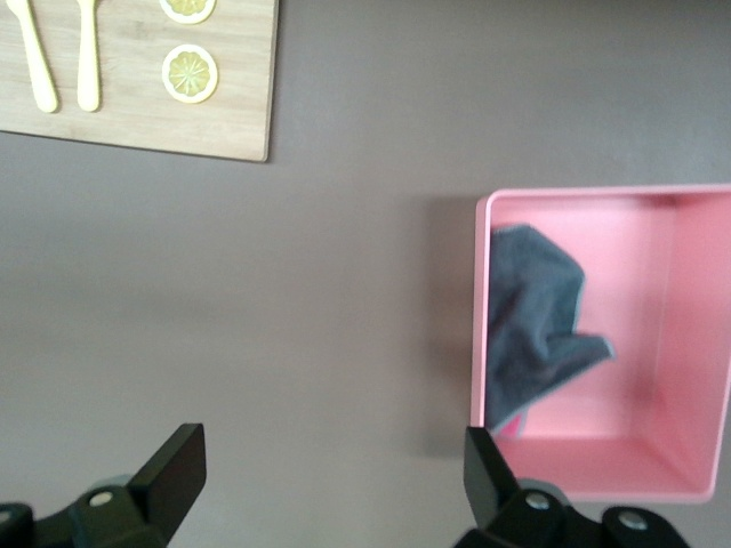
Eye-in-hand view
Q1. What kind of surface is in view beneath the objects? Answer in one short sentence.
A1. It is a plain, smooth grey surface.

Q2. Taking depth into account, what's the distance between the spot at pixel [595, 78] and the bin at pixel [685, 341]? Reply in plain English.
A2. The actual distance between the spot at pixel [595, 78] and the bin at pixel [685, 341] is close to 30.2 cm.

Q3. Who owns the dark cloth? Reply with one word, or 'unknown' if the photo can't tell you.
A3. Unknown

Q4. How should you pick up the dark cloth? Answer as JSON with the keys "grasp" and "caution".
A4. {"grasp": "pinch a raised fold of the fabric and lift straight up", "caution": "avoid hitting or catching the container's walls"}

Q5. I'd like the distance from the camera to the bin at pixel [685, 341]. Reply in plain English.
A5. Relative to the camera, the bin at pixel [685, 341] sits at a depth of 47.8 cm.

